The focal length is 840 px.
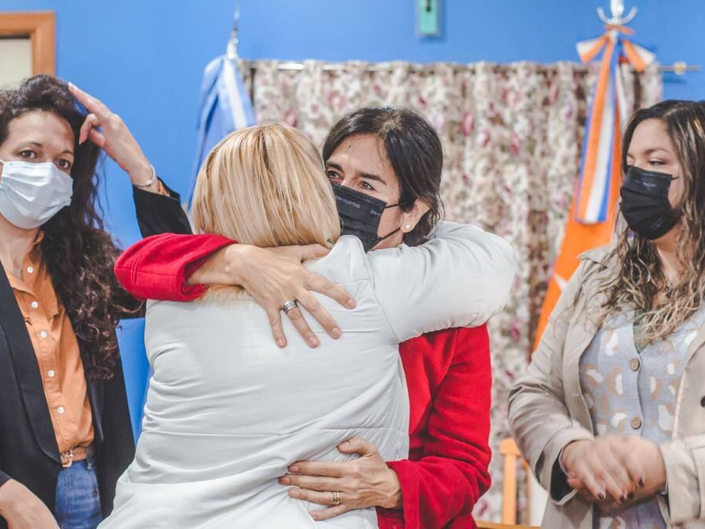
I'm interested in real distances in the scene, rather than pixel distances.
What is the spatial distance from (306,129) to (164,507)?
9.01 ft

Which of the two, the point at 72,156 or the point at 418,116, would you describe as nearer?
the point at 418,116

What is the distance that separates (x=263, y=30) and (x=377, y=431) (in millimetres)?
2936

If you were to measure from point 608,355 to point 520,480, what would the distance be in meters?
2.10

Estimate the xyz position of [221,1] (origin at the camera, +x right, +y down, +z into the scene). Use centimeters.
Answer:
(-60, -121, 386)

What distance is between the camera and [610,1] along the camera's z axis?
376 cm

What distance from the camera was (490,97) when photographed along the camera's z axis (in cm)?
371

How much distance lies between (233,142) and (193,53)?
270 cm

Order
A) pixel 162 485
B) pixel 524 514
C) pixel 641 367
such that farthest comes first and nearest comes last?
1. pixel 524 514
2. pixel 641 367
3. pixel 162 485

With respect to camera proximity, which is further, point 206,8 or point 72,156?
point 206,8

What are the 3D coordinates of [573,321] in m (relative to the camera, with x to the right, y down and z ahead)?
(0.48, 0.12, 1.82)

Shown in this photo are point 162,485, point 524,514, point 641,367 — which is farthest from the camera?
point 524,514

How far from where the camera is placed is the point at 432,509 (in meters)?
1.39

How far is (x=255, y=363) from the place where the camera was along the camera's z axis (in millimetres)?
1199

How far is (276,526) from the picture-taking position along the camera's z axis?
1.19 metres

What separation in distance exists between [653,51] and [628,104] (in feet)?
1.08

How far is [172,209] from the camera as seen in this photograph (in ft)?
6.81

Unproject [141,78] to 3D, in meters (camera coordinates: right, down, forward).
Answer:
(-0.97, -0.85, 3.83)

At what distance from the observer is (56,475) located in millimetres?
1882

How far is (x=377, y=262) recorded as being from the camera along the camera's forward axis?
1.30 metres

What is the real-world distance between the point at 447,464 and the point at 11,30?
10.6ft

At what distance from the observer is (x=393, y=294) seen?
1.26m
